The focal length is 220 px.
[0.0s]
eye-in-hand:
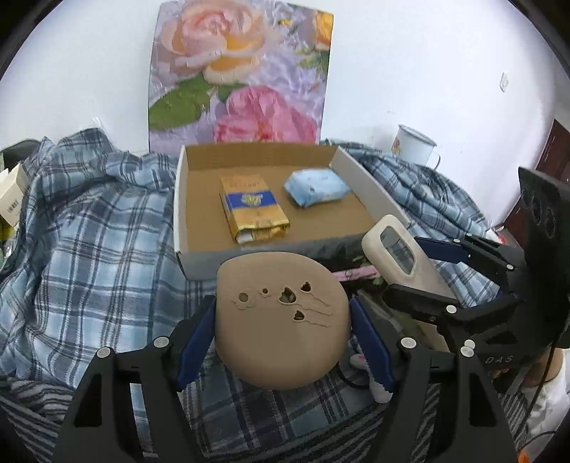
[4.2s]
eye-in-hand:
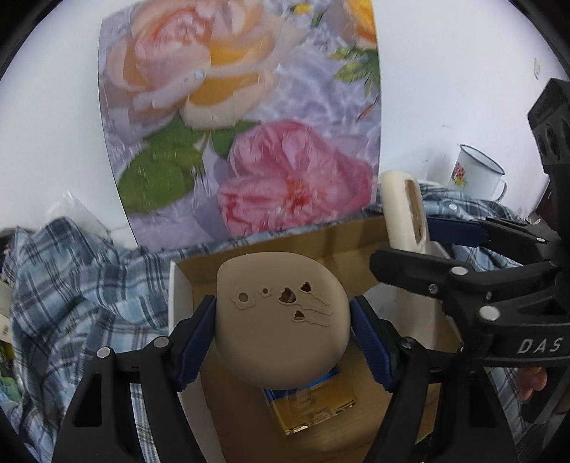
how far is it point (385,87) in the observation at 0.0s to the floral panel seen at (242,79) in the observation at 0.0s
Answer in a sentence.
The 3D distance between point (385,87) in the observation at 0.0s and the floral panel seen at (242,79) in the observation at 0.0s comes to 35.4 centimetres.
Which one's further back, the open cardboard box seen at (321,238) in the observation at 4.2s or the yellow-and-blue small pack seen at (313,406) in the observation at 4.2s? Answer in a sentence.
When the open cardboard box seen at (321,238) in the observation at 4.2s and the yellow-and-blue small pack seen at (313,406) in the observation at 4.2s are compared by camera distance, the farther is the open cardboard box.
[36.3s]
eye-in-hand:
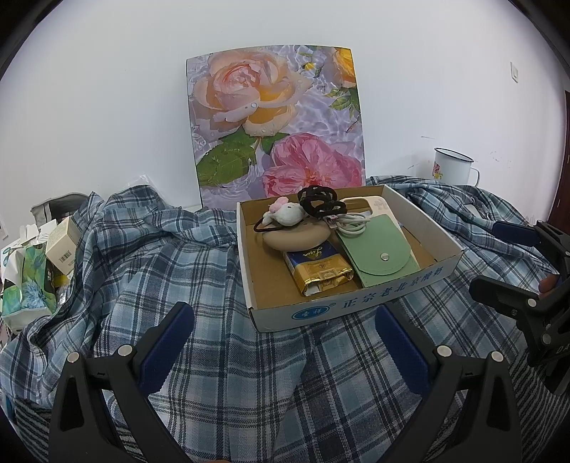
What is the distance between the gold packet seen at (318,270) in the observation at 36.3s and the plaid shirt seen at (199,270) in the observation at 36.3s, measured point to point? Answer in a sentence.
From the gold packet seen at (318,270) in the observation at 36.3s to the plaid shirt seen at (199,270) in the observation at 36.3s it is 14.0 centimetres.
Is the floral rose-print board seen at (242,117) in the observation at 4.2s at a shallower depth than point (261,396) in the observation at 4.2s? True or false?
false
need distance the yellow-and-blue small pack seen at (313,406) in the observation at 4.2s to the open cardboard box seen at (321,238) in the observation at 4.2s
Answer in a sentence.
The open cardboard box seen at (321,238) in the observation at 4.2s lies at a distance from the yellow-and-blue small pack seen at (313,406) in the observation at 4.2s of about 13.8 centimetres.
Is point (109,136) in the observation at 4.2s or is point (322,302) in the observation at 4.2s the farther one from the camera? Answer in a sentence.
Of the two, point (109,136) in the observation at 4.2s and point (322,302) in the observation at 4.2s, the farther is point (109,136) in the observation at 4.2s.
